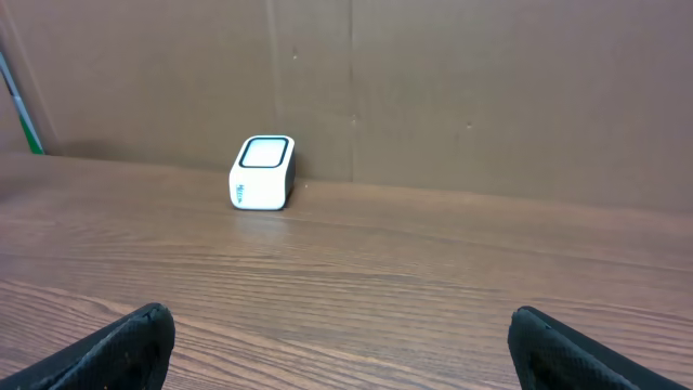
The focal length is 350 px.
Question: Which has the lower depth value, the spot at pixel (209, 124) or the brown cardboard wall @ (434, 88)? Answer in a sentence.
Answer: The nearer one is the brown cardboard wall @ (434, 88).

Question: The spot at pixel (510, 311) closer than 74 centimeters to the lens?
Answer: Yes.

Question: I'd like to know the distance between the spot at pixel (535, 180) and the scanner @ (263, 171). Tell me briefly.
Answer: Just about 43.6 centimeters.

Question: In the actual world, the spot at pixel (566, 302) is how far from the brown cardboard wall @ (434, 88)? Answer in a sentence.
Answer: My estimate is 35.2 centimeters.

